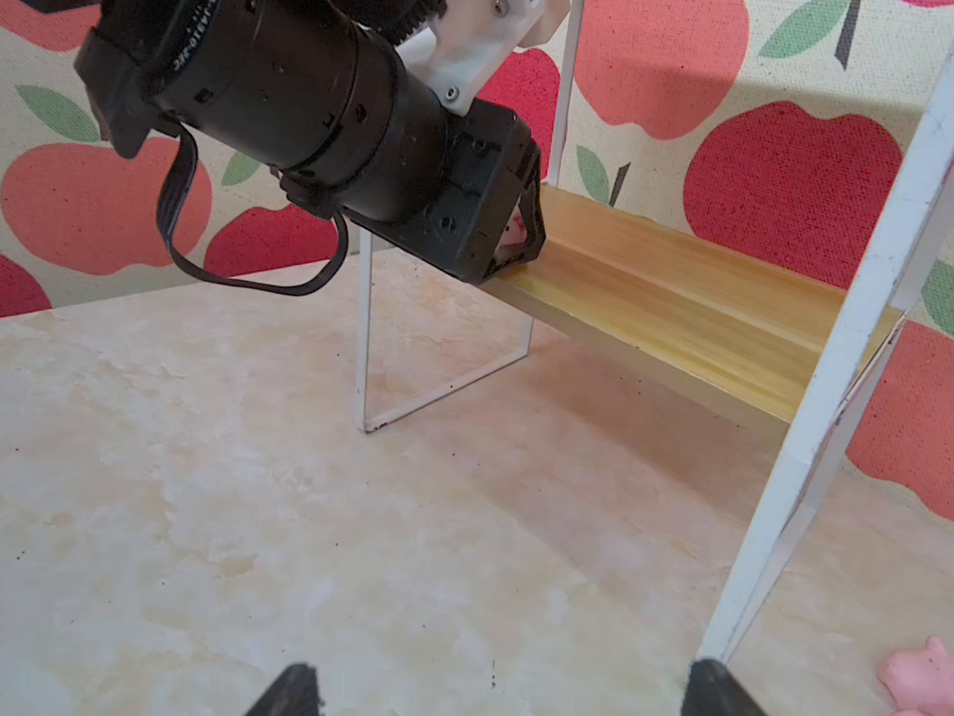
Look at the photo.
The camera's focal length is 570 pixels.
If the white leg @ x=919, y=169 and the pink pig @ x=925, y=678 were towed in a line straight toward the camera, would the white leg @ x=919, y=169 be in front? yes
A helper must lay a rope straight from the camera to one object. Which requires the shortest rope, the white leg @ x=919, y=169 or the pink pig @ x=925, y=678? the white leg
If a horizontal line sweeps up the photo from its bottom edge, which would it touch first, the white leg @ x=919, y=169 or the pink pig @ x=925, y=678? the pink pig
In a y-up frame laid over the photo, is the y component of the offset vector from the pink pig @ x=925, y=678 toward the white leg @ x=919, y=169 positive or negative? positive
Are both of these false from the camera's view: 'the white leg @ x=919, y=169 is right of the gripper' and 'the gripper is left of the white leg @ x=919, y=169'? no
